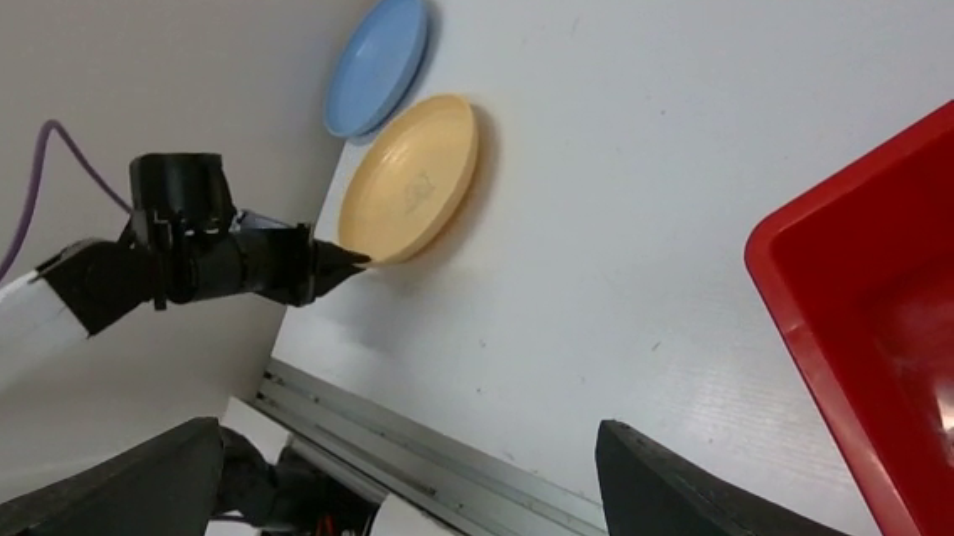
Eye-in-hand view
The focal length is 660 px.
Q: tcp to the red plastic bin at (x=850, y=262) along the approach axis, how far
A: 5.9 inches
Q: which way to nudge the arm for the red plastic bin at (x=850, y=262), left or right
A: Right
